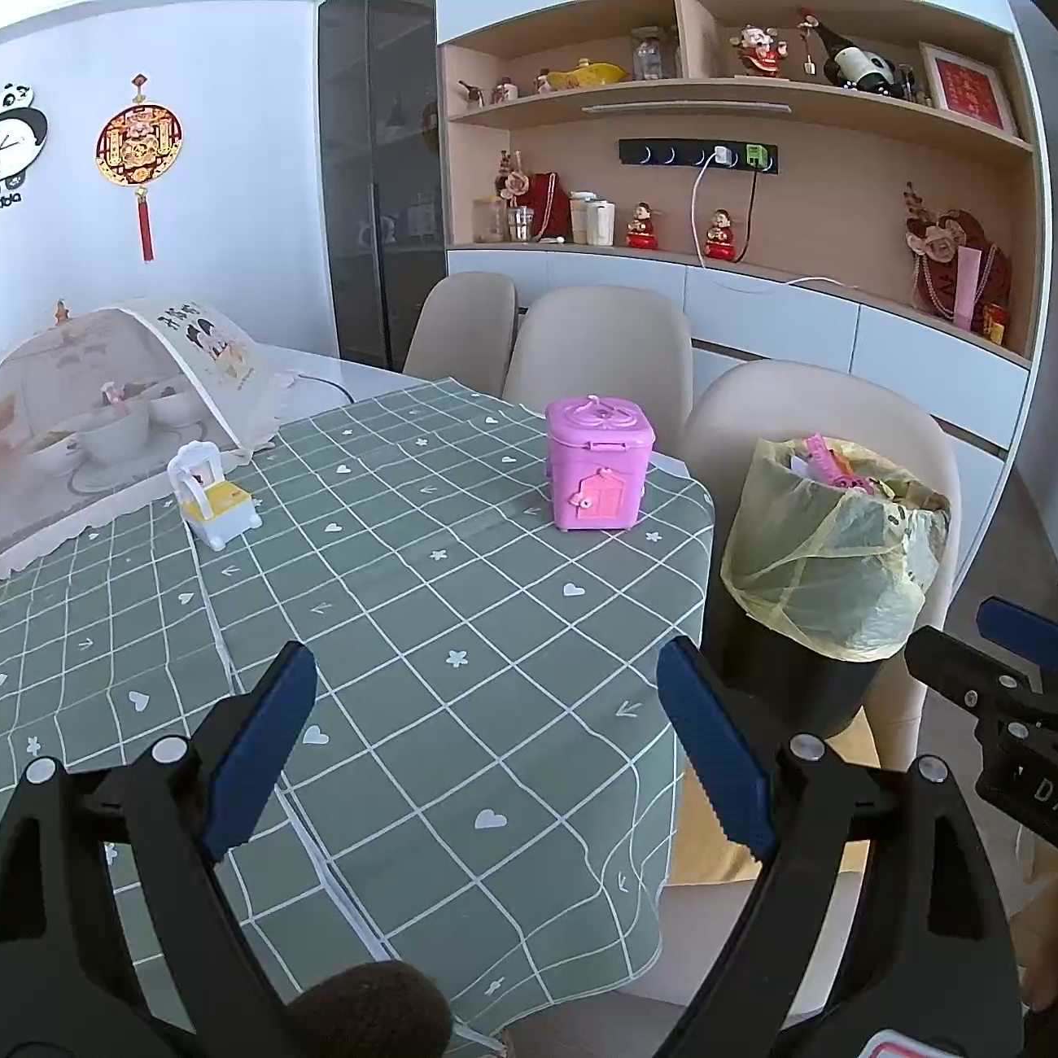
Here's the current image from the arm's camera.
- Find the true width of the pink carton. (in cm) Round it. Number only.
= 8
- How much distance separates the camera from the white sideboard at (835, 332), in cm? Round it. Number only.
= 80
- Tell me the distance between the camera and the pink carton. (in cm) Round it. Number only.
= 36
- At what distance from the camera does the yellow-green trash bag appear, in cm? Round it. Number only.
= 34
